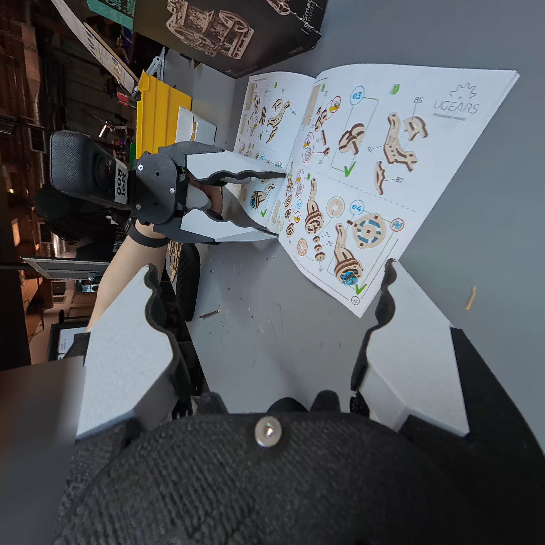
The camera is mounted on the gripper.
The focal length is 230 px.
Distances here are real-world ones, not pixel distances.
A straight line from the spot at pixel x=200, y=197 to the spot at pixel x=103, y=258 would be 1090 millimeters long.
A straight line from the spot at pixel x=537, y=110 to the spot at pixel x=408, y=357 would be 116 millimeters long.
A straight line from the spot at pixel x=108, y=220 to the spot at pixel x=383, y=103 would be 1256 millimeters long.
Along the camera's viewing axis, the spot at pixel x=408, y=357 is 71 millimeters out.
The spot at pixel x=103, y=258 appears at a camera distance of 1083 millimeters.
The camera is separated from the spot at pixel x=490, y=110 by 105 millimeters.
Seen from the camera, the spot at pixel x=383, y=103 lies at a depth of 146 millimeters.
